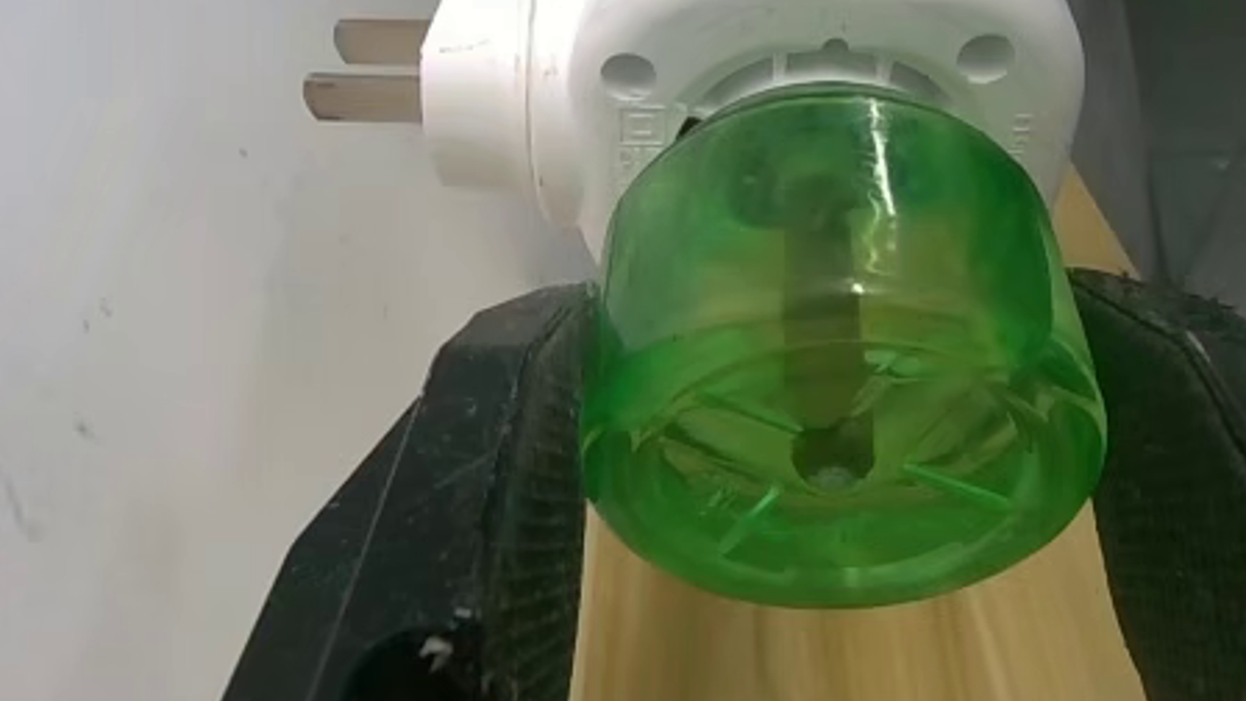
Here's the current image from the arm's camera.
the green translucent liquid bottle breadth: 3.8 centimeters
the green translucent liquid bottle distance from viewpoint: 8.4 centimeters
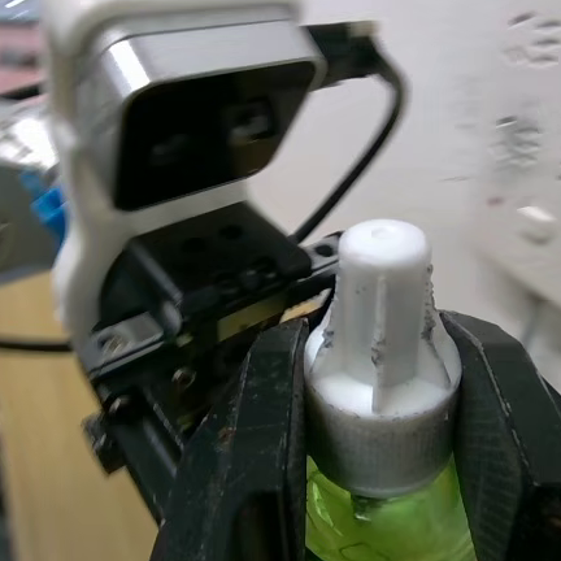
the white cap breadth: 2.4 centimeters
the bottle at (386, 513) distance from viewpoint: 8.6 centimeters
